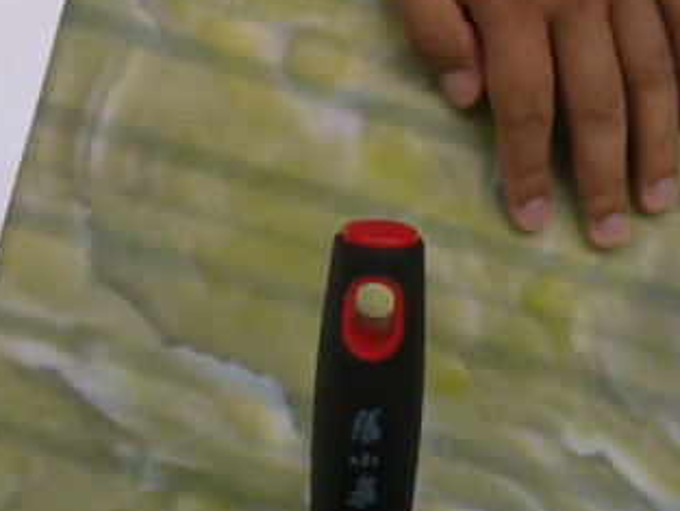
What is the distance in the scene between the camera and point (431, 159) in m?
0.39

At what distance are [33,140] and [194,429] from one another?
127mm

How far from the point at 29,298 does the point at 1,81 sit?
0.08m

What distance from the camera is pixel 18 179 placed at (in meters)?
0.38

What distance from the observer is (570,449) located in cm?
38.0

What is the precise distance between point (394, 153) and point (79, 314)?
5.38 inches

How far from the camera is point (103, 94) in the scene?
0.39m

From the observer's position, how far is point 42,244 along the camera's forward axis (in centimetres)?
38.1

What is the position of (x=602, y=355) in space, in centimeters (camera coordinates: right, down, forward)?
(10.4, 3.9, 38.3)

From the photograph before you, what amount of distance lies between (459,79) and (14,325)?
0.19 m

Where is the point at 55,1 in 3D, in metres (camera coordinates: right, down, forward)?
(-0.109, -0.098, 0.387)

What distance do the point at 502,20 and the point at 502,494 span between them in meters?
0.18

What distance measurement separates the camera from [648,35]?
36.2cm

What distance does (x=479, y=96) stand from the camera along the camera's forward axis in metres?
0.38

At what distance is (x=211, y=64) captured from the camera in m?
0.39

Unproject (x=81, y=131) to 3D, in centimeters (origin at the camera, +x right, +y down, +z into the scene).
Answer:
(-9.9, -4.8, 38.4)

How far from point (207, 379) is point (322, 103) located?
0.382 ft

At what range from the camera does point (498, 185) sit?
386mm
